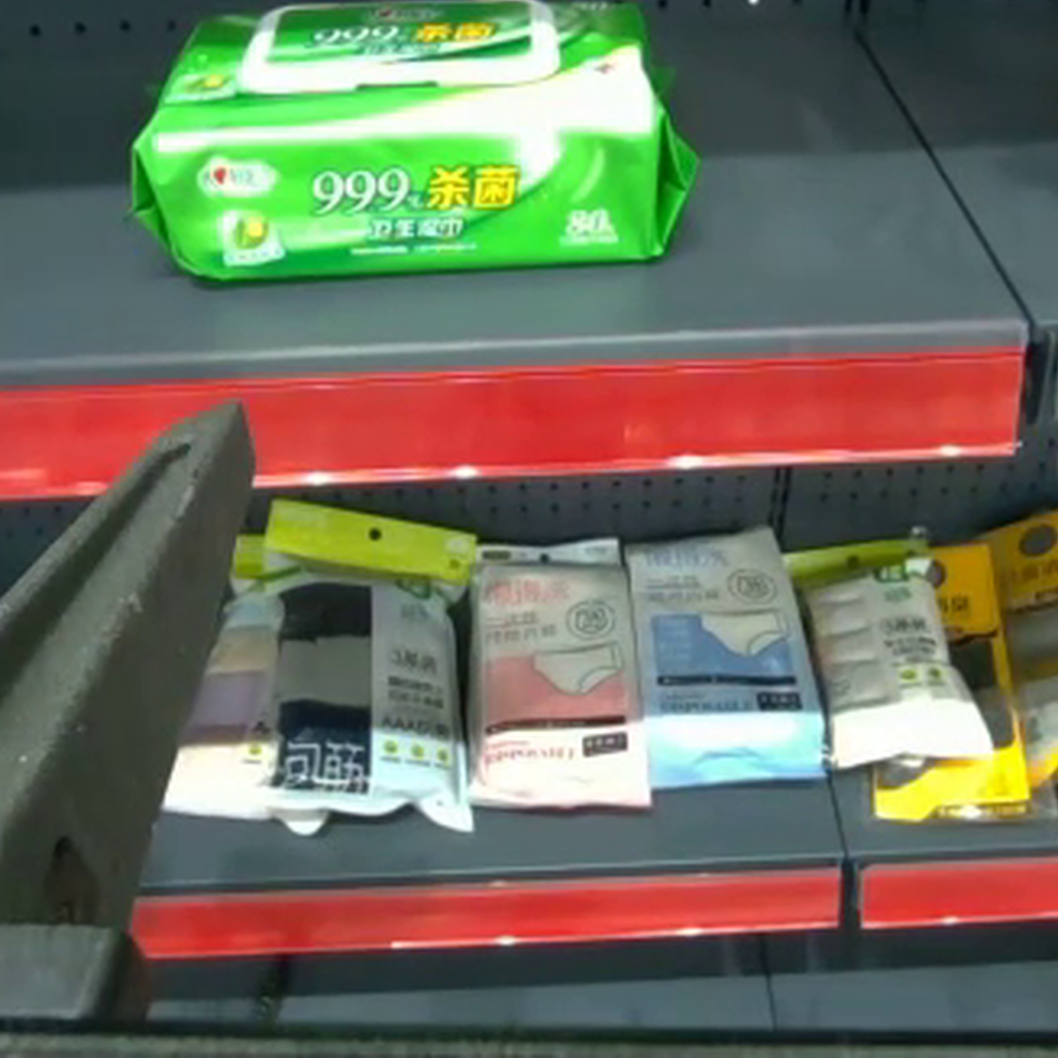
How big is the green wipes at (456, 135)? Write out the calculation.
Actual span ≈ 18.9 cm
Opposite edges: (129, 149), (672, 126)
Span in pixels = √((672 − 129)² + (149 − 126)²) = 543 px
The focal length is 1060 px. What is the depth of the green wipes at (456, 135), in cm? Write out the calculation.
Depth = focal length × actual span / span in pixels = 1060 × 18.9 / 543 = 36.9 cm
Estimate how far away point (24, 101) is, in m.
0.547
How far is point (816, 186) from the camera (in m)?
0.455
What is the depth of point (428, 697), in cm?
73.6
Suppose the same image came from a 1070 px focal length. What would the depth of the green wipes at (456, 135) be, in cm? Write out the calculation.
Depth = focal length × actual span / span in pixels = 1070 × 18.9 / 543 = 37.2 cm
